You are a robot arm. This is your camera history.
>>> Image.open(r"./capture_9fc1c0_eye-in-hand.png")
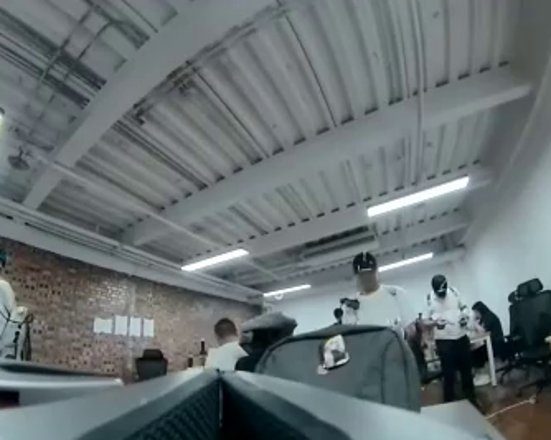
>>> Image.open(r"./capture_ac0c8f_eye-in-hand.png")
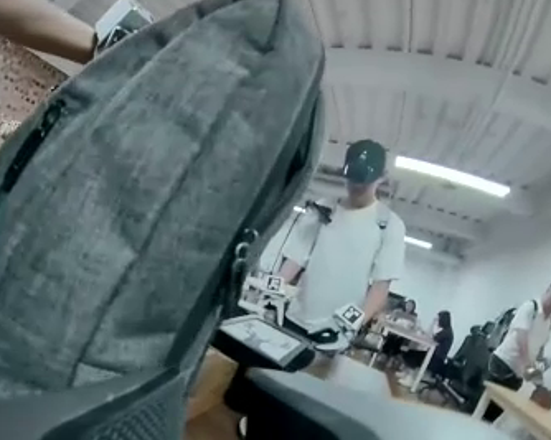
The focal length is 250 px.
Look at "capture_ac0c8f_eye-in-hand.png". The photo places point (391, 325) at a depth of 11 ft.
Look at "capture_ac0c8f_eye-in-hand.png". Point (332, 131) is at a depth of 11 ft.
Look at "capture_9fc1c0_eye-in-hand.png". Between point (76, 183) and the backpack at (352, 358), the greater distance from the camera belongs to point (76, 183).
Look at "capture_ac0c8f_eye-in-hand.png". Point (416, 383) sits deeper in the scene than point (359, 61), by 3 ft.
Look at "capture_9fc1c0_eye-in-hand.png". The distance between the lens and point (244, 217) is 12 ft.
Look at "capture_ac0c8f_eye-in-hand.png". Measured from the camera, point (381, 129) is 10 ft away.
